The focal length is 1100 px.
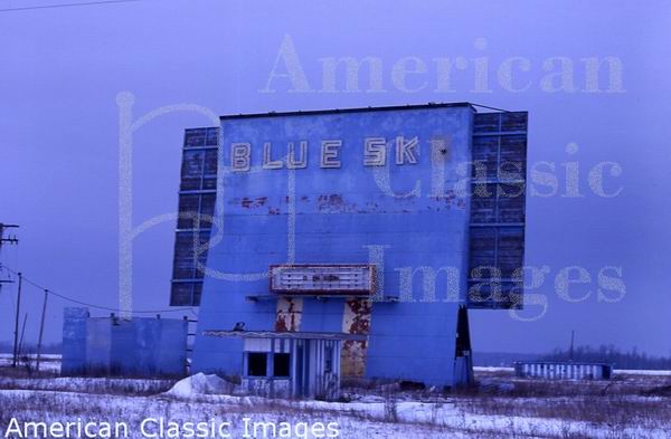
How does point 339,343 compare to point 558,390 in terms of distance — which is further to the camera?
point 558,390

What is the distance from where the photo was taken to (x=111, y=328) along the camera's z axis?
172 feet

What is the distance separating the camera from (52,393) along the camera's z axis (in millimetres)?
31031

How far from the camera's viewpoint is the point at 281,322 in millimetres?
47656

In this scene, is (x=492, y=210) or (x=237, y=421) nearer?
(x=237, y=421)

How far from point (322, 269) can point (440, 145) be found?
7.28m

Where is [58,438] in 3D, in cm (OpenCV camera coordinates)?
(-511, 405, 2023)

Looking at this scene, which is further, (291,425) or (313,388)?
(313,388)

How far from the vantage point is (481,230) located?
45.9 m

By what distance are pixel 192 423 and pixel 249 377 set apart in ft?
46.2

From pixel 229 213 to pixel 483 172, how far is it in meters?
11.8

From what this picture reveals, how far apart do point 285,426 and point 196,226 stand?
29049mm

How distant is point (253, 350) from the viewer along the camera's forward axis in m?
37.8

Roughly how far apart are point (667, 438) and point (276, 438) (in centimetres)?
851

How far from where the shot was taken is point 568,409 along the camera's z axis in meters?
31.6

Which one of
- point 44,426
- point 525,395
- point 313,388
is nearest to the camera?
point 44,426

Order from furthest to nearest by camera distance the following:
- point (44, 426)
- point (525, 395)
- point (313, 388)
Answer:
point (525, 395) > point (313, 388) > point (44, 426)

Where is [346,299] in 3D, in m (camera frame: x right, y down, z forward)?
(0.45, 3.45, 46.94)

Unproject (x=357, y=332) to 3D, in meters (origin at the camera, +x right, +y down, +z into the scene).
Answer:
(0.92, 4.75, 46.09)

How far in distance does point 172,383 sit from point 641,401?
54.2 ft

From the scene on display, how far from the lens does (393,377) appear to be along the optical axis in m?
44.9

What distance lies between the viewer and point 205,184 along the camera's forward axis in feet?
170

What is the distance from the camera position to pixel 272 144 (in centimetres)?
4984
